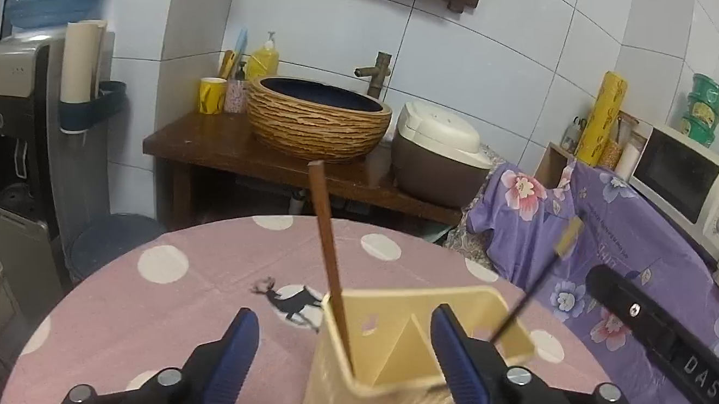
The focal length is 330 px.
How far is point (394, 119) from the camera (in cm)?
109.8
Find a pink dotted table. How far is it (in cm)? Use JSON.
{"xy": [181, 295], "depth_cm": 35.1}
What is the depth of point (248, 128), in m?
0.879
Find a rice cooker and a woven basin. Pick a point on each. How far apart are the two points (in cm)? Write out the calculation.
Rice cooker: pixel (437, 154), depth ~ 67.1 cm
Woven basin: pixel (317, 122), depth ~ 69.8 cm
Difference across the image ~ 26.4 cm
Depth difference = 69.8 - 67.1 = 2.7 cm
Straight-line distance = sqrt(difference across the image**2 + depth difference**2) = sqrt(26.4**2 + 2.7**2) = 26.5 cm
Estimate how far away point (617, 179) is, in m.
0.780
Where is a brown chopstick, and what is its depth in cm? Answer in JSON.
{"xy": [328, 252], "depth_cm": 17.9}
